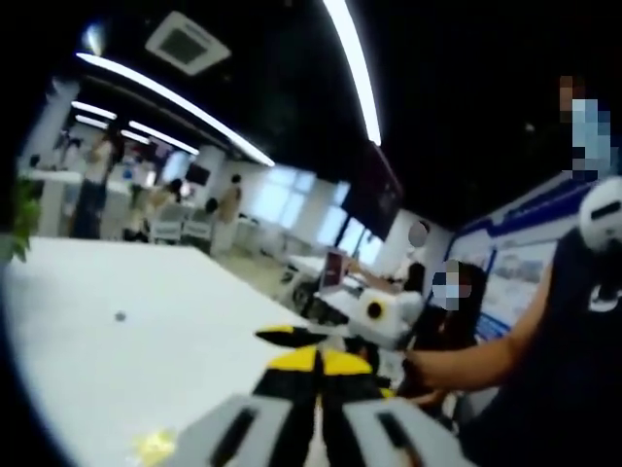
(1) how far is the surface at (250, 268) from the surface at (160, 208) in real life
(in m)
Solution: 2.02 m
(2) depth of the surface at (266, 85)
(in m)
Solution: 2.21 m
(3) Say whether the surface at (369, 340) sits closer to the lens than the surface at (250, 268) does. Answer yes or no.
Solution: Yes
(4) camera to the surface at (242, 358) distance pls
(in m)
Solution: 0.47 m
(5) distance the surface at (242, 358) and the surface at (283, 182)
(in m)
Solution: 4.92 m
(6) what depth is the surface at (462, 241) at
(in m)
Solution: 3.16 m
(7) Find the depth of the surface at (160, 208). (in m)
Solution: 1.86 m
